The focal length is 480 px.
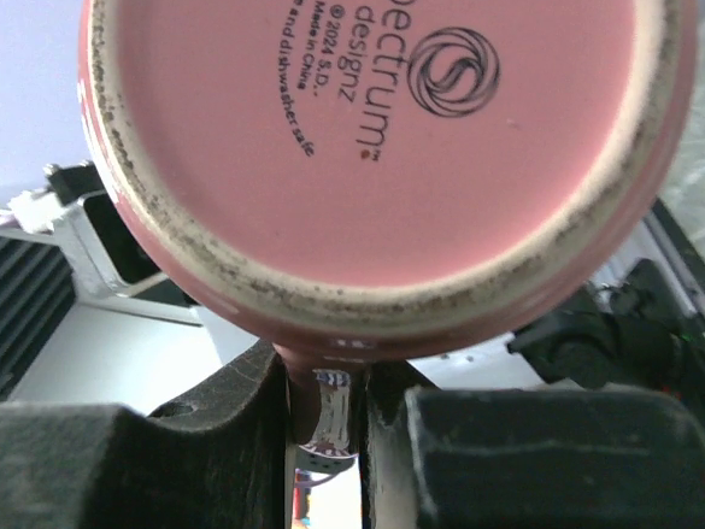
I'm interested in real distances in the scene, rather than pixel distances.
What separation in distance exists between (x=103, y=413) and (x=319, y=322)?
3.4cm

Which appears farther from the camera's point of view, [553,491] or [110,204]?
[110,204]

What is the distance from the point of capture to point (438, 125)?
0.067m

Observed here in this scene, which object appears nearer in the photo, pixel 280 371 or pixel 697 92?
pixel 280 371

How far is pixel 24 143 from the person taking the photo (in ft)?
2.132

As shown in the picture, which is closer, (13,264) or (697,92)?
(697,92)

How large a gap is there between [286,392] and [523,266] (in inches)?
2.56

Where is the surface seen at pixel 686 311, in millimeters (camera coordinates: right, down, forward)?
(294, 42, 414)

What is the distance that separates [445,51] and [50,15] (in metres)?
0.640

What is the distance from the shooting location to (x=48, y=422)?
0.137 ft

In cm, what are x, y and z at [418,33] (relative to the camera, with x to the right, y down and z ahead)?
(1.0, -3.4, 6.8)

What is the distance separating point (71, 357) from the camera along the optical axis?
2993mm

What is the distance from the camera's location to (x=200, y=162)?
6.9cm

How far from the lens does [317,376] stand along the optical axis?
0.098 m

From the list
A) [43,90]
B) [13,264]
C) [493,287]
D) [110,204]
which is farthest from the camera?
[13,264]

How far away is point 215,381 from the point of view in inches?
3.65

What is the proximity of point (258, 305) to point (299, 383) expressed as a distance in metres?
0.038

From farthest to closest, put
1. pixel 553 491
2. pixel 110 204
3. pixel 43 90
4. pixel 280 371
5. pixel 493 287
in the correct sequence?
pixel 43 90, pixel 110 204, pixel 280 371, pixel 493 287, pixel 553 491

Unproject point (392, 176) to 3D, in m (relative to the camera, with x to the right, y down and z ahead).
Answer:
(0.006, -0.012, 0.066)

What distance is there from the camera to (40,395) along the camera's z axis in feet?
9.089

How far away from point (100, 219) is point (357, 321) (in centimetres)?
16.2

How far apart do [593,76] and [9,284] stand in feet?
10.968

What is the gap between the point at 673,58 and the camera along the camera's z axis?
0.063 metres
